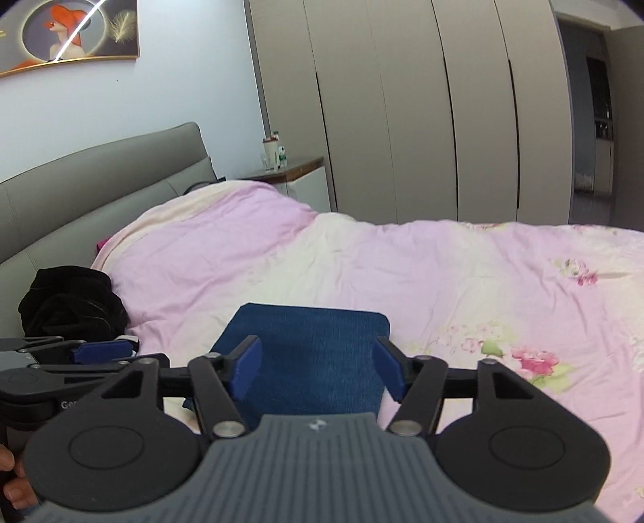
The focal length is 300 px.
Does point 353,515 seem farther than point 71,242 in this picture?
No

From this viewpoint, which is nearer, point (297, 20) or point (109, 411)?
point (109, 411)

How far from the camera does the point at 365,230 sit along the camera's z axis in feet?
2.897

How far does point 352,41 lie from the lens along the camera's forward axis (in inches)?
60.53

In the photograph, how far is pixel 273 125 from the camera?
2.032 metres

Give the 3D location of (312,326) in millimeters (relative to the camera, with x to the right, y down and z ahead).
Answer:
(-9, 90, 476)

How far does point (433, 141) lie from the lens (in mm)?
1685

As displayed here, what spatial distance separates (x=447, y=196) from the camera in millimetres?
1811

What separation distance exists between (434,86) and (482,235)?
51.22 inches

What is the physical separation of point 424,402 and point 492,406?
0.018 metres

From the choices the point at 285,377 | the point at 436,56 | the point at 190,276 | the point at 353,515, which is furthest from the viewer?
the point at 436,56

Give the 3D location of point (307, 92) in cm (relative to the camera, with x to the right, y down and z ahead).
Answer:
(-7.7, -122.7, 182.2)

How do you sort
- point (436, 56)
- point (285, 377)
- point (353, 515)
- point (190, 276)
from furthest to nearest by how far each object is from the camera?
1. point (436, 56)
2. point (190, 276)
3. point (285, 377)
4. point (353, 515)

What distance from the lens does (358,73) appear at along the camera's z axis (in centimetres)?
163.7

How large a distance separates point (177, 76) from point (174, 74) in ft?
0.089

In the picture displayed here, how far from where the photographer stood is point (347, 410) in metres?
0.336

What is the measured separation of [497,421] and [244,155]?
2032 millimetres

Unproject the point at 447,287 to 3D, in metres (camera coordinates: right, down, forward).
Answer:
(0.265, 0.035, 0.581)

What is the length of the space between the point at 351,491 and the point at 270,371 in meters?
0.386

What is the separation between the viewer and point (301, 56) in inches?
67.14

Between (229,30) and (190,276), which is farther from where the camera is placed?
(229,30)

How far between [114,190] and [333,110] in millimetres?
1484

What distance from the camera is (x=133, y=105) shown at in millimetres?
1037
